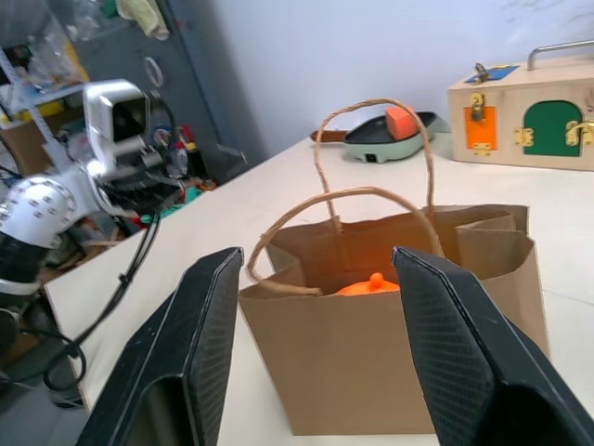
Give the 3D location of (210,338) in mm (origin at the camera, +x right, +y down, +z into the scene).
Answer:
(-15, 21, 67)

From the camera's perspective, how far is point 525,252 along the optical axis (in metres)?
0.21

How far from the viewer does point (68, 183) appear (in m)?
0.36

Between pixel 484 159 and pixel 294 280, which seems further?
pixel 484 159

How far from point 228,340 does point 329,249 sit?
23.4cm

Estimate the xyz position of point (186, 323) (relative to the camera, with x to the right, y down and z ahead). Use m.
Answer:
(-0.019, 0.018, 0.064)

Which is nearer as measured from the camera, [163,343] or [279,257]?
[163,343]

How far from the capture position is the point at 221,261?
85mm

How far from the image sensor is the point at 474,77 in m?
0.62

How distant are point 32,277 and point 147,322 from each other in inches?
14.75

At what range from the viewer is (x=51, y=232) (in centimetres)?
35.7

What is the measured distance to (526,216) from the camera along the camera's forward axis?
0.787ft

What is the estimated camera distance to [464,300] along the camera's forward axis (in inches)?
2.69

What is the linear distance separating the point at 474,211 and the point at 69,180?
0.37 m

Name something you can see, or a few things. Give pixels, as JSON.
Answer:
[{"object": "bag", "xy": [398, 362]}]

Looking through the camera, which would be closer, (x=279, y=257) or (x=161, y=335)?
(x=161, y=335)

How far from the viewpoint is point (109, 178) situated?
0.34m

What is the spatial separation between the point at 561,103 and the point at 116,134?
22.80 inches
